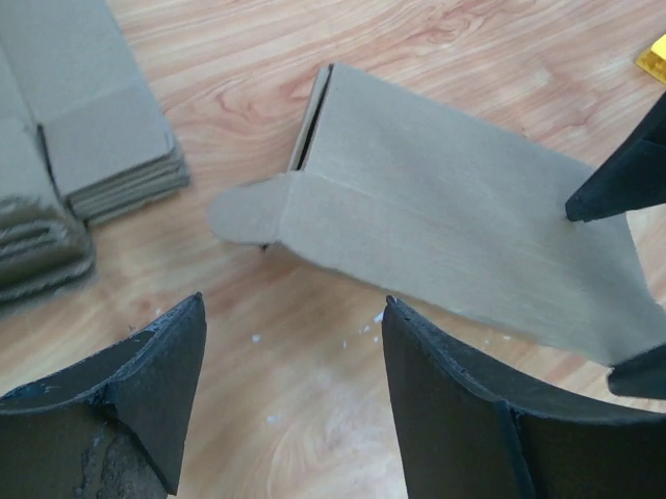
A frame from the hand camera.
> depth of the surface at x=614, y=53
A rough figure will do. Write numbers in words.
forty centimetres
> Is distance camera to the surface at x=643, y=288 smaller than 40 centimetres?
yes
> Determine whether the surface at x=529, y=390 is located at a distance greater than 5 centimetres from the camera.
yes
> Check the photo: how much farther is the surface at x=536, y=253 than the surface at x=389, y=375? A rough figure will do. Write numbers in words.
seven centimetres
